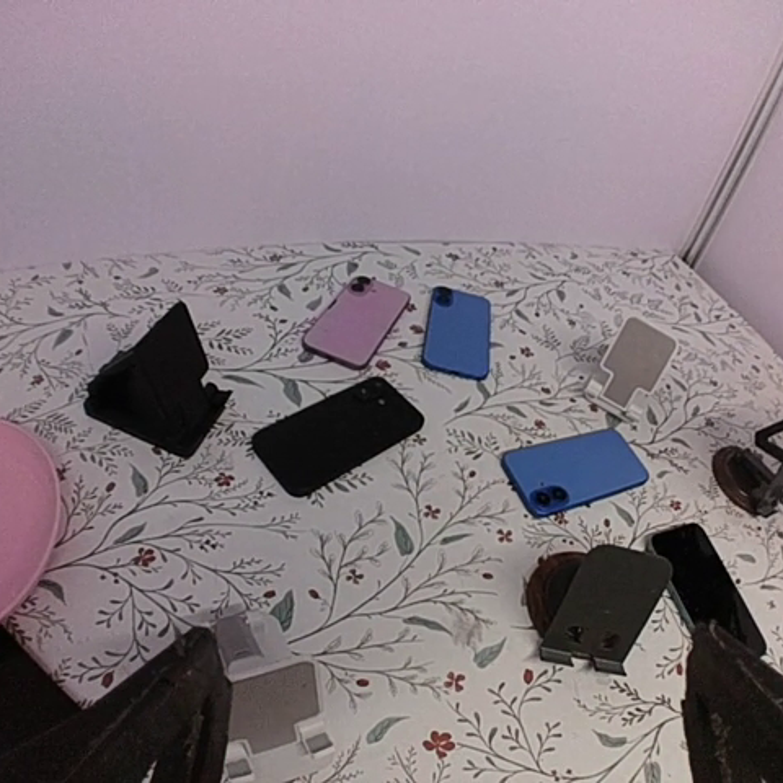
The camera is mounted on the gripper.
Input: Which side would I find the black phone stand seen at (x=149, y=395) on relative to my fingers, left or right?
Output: Left
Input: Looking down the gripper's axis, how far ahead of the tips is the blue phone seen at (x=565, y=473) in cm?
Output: ~35.4 cm
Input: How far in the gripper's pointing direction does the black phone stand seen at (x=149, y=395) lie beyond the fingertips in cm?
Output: ~26.0 cm
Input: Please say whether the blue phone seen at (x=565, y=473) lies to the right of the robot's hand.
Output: Yes
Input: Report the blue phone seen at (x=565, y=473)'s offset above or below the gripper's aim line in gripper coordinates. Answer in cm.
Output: Down: 20.3 cm
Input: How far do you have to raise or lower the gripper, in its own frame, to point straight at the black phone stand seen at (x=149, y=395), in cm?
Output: Down: 7.6 cm
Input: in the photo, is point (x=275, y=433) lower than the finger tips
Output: No
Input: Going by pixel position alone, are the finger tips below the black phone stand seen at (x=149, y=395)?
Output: Yes
